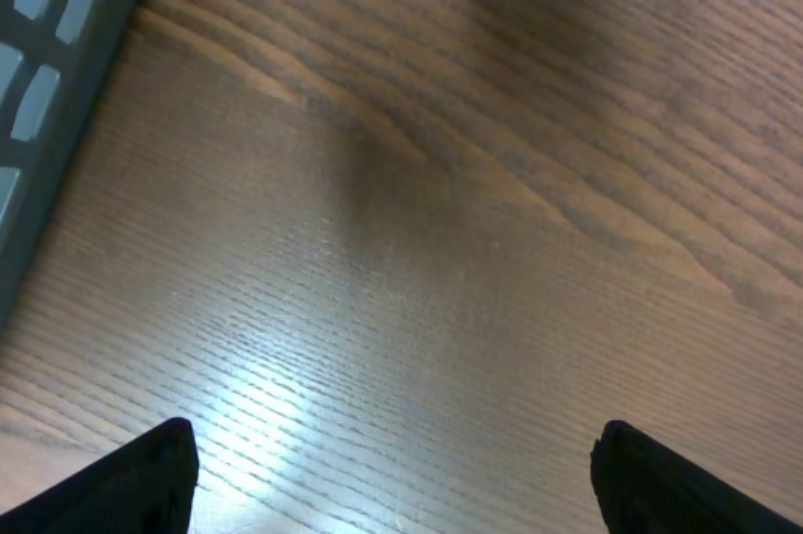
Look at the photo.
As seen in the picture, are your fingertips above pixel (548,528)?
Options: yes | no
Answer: yes
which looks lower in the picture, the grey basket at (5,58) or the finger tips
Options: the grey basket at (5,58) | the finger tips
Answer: the finger tips
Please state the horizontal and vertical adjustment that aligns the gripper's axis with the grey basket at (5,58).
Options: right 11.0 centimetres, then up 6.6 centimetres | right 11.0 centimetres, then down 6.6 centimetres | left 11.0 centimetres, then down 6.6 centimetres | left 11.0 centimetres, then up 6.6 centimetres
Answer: left 11.0 centimetres, then up 6.6 centimetres
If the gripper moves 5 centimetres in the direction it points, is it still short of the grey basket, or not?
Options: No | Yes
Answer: Yes
